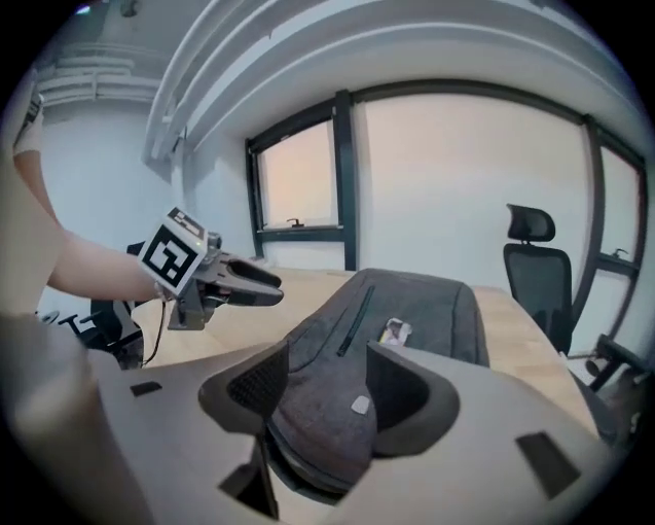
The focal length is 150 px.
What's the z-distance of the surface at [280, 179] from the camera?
110.5 cm.
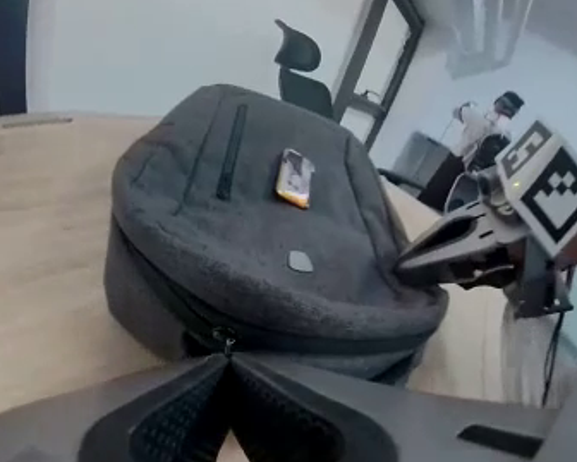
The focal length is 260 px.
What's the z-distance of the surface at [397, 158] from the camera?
241.8 cm.
